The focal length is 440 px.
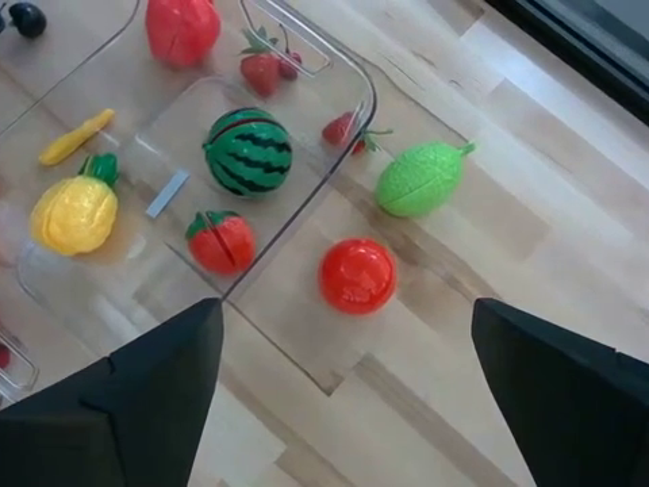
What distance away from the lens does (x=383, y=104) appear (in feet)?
1.229

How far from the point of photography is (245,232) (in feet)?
0.987

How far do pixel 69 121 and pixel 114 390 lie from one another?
0.357 metres

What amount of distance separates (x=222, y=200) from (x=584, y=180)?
11.89 inches

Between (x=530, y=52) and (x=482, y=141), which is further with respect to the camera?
(x=530, y=52)

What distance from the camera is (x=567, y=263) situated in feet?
1.159

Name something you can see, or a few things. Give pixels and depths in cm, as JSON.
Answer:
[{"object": "green fruit", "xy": [419, 179], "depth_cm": 31.3}, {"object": "striped watermelon", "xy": [248, 150], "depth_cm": 29.8}, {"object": "small tomato", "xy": [221, 242], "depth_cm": 29.6}, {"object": "red ball", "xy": [358, 275], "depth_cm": 29.7}]

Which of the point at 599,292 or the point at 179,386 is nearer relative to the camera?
the point at 179,386

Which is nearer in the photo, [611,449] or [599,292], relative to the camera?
[611,449]

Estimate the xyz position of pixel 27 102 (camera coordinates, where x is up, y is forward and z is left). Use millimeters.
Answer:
(114, 350, 241)

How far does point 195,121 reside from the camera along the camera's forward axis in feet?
1.173

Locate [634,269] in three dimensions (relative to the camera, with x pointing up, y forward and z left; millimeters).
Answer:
(-21, 357, -251)

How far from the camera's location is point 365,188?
0.355 m

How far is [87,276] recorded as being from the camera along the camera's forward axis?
32.2 cm

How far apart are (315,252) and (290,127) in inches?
4.21

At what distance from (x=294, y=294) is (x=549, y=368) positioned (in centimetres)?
25.9

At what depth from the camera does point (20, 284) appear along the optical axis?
0.316 meters

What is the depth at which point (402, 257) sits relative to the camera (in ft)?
1.128
